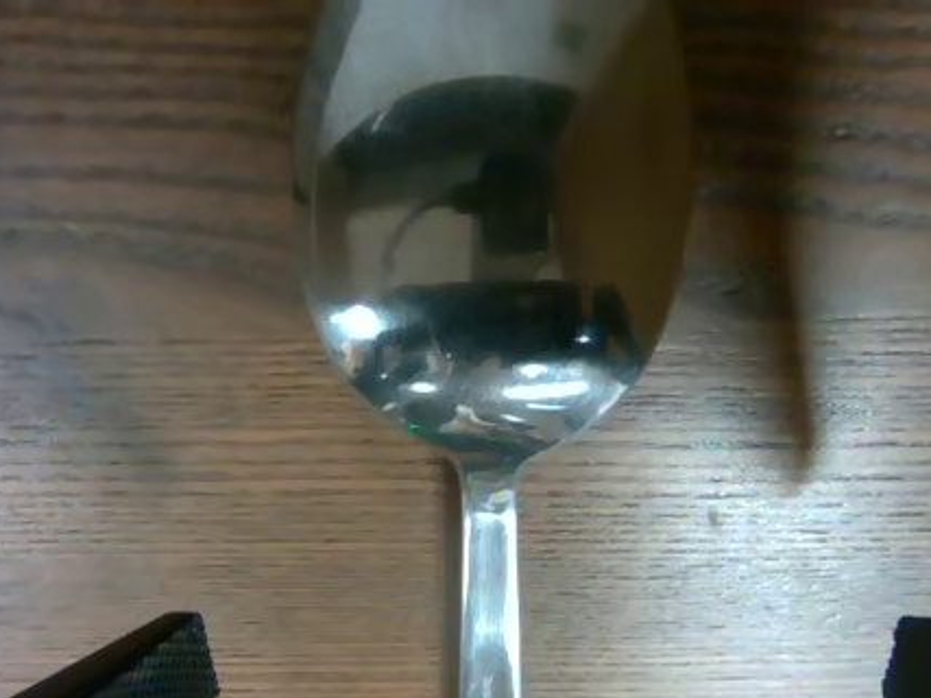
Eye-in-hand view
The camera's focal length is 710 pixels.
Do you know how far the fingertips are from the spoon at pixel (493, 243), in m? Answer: 0.054
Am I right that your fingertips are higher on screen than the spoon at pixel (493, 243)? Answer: no
